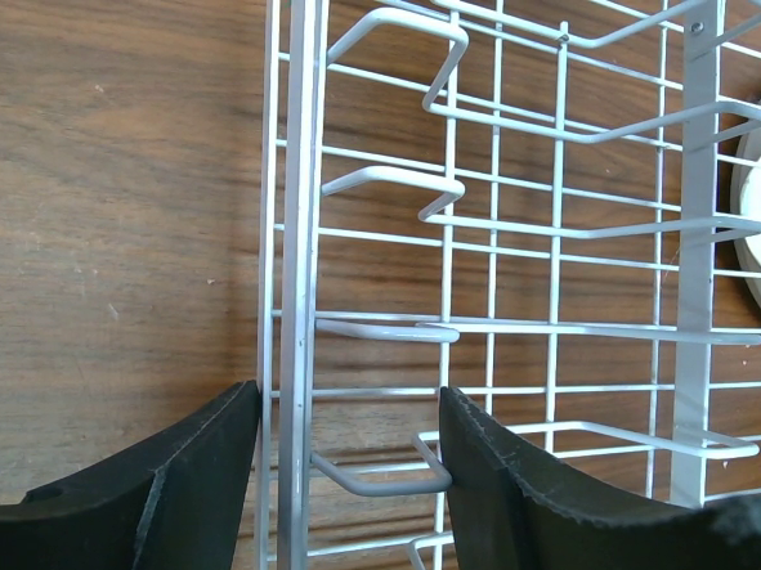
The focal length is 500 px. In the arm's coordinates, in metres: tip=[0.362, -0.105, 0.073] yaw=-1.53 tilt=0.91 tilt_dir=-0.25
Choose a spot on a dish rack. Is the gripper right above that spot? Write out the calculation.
Dish rack: at (708, 119)
Where the gripper would land: (301, 374)
Offset right in the picture ≈ 0.148 m
Offset up in the picture ≈ 0.103 m
Picture right, in the arm's axes = (cos(yaw), sin(yaw)) = (cos(-1.53), sin(-1.53)) = (0.041, -0.999)
Picture up, in the arm's axes = (-sin(yaw), cos(yaw)) = (0.999, 0.041)
Move = offset right · picture right + offset up · picture up = 0.148 · (0.041, -0.999) + 0.103 · (0.999, 0.041) = (0.109, -0.144) m
Goal = tip + move = (0.362, -0.105) + (0.109, -0.144) = (0.471, -0.249) m
Length of the move = √(0.109² + (-0.144)²) = 0.181 m
Lined up (within 0.02 m)? 0.181 ≥ 0.02, so no
